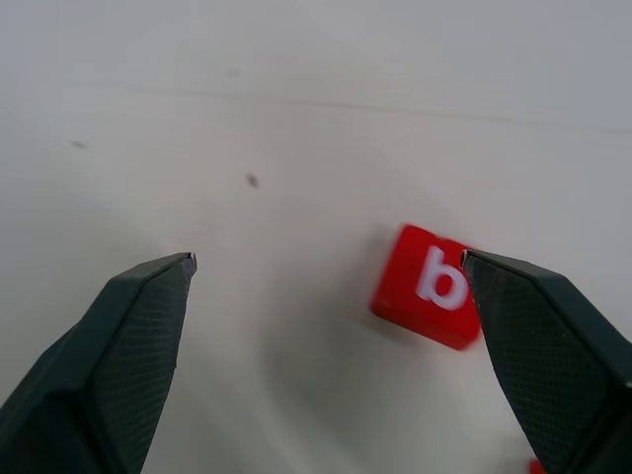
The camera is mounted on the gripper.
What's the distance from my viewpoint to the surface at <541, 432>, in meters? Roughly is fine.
Roughly 0.07m.

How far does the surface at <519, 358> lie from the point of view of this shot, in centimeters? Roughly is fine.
Roughly 8cm.

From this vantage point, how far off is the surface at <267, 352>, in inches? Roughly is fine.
Roughly 5in.

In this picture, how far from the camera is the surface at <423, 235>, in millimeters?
Roughly 128mm.

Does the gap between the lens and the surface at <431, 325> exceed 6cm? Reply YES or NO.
YES.

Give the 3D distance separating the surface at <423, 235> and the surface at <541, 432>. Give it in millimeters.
Roughly 68mm.

